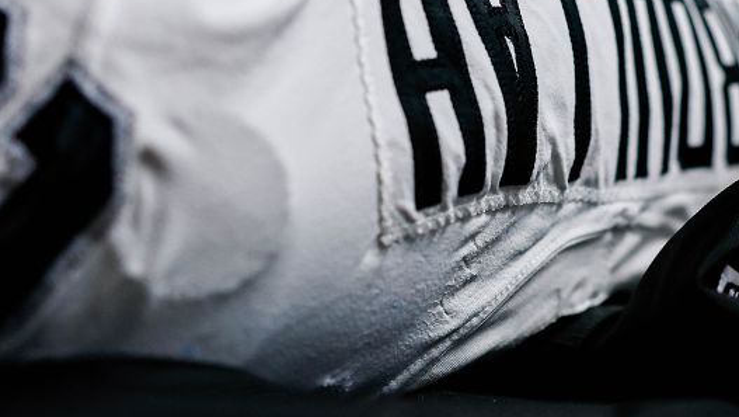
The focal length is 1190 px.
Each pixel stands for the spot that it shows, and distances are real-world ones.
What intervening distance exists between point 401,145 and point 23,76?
10cm

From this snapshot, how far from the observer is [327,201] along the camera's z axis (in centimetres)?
31

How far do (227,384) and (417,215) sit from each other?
3.1 inches

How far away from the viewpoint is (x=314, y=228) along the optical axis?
1.00ft

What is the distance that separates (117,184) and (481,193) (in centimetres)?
12

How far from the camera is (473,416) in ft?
0.90

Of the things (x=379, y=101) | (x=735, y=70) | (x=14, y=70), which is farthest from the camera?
(x=735, y=70)

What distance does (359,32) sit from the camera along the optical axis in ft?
1.07

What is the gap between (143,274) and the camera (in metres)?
0.28

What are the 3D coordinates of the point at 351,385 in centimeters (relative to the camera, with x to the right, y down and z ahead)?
(0, 5, 36)

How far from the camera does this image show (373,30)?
33 centimetres

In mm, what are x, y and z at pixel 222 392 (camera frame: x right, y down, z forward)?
(-32, 40, 270)

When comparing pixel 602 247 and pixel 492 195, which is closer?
pixel 492 195

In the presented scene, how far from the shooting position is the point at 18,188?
0.26 metres

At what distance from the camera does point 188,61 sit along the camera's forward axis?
0.92 ft

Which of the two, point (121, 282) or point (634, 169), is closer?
point (121, 282)

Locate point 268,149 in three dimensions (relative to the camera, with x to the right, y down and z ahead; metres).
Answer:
(-0.02, -0.01, 0.29)

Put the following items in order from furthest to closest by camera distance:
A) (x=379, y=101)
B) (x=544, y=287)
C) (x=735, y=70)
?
(x=735, y=70), (x=544, y=287), (x=379, y=101)

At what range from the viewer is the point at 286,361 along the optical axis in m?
0.33

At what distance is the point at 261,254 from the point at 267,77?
0.14ft

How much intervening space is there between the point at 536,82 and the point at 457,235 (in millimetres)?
57

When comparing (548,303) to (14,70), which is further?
(548,303)

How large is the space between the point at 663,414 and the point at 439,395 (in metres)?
0.07
